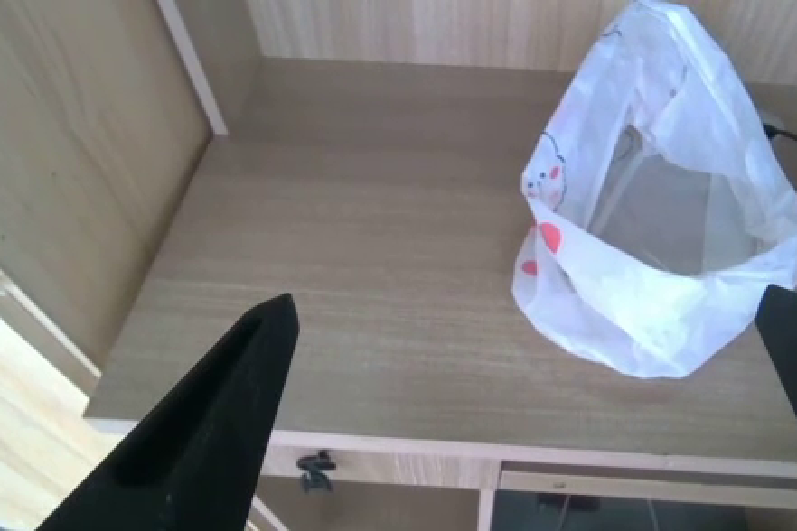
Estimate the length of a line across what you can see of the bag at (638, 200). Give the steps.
Actual size ≈ 23.4 cm
Edges: (559, 105), (744, 328)
Size in pixels = √((744 − 559)² + (328 − 105)²) = 290 px
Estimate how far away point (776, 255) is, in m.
0.441
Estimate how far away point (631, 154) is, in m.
0.603
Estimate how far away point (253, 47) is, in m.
0.664
